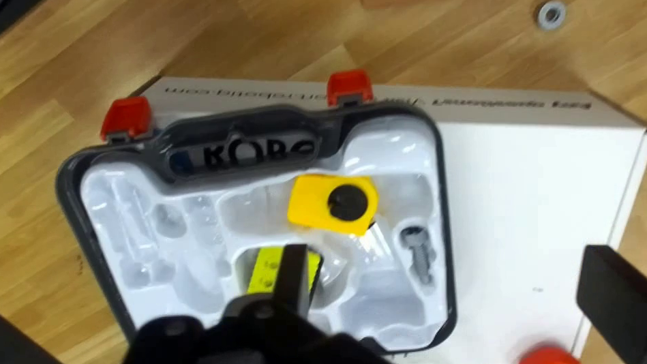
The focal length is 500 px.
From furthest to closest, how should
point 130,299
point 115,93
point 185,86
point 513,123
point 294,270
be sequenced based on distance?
point 115,93 > point 185,86 > point 130,299 > point 513,123 > point 294,270

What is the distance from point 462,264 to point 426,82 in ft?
0.57

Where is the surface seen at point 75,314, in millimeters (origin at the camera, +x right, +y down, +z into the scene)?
(-297, 160, 615)

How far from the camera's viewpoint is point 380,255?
16.08 inches

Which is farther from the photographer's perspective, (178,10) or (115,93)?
(115,93)

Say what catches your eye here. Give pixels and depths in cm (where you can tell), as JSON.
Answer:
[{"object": "case", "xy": [387, 295], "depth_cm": 43.0}, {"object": "eraser", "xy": [265, 270]}, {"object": "white box", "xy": [516, 207], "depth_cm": 41.0}]

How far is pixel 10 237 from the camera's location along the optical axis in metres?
0.57

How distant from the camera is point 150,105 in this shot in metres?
0.38

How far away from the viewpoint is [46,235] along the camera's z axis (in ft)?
1.86

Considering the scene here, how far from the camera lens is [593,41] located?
449mm

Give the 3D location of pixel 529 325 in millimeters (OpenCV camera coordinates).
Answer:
(200, 140, 470)

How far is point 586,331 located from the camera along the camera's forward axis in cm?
46.4

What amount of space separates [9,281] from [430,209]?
0.51m

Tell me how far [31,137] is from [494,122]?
44.2 centimetres

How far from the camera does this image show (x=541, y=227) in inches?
16.47

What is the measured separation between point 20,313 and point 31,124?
0.830 ft

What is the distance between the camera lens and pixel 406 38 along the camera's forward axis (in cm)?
45.6
